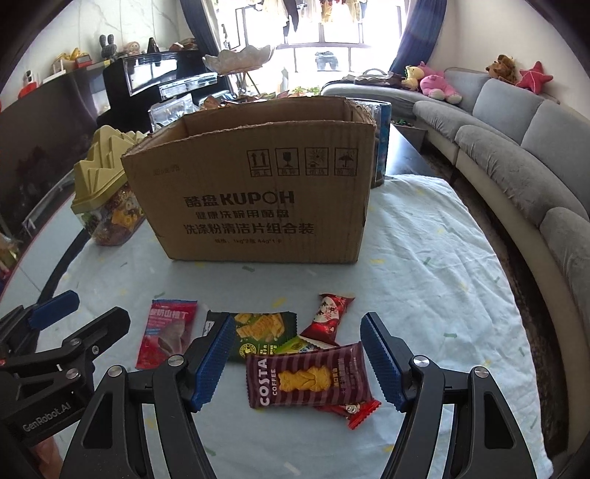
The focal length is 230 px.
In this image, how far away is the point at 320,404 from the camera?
0.136 metres

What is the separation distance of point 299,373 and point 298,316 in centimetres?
6.5

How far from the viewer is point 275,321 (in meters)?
0.194

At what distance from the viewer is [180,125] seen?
250mm

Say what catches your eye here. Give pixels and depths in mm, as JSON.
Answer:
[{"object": "striped brown Costa packet", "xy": [308, 380], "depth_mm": 145}, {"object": "dark green cracker packet", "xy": [258, 334], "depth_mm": 185}, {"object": "small red wrapper", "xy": [360, 411], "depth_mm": 128}, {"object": "open cardboard box", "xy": [266, 192], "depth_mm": 180}]

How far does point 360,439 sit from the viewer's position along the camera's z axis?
0.406 feet

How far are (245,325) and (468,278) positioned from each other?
0.252 metres

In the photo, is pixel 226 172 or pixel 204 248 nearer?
pixel 226 172

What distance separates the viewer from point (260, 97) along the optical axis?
1.734 ft

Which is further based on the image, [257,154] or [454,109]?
[454,109]

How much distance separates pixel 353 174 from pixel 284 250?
0.106m

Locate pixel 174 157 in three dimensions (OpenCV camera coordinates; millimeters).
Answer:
(-103, -80, 157)

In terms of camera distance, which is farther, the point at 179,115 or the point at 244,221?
the point at 179,115

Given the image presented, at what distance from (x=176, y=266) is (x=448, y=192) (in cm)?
44.3

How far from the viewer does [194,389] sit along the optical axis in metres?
0.062

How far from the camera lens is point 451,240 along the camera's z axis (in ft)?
0.855

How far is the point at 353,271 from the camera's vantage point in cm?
23.8

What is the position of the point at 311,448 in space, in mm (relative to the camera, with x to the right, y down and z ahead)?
(9, 145, 123)
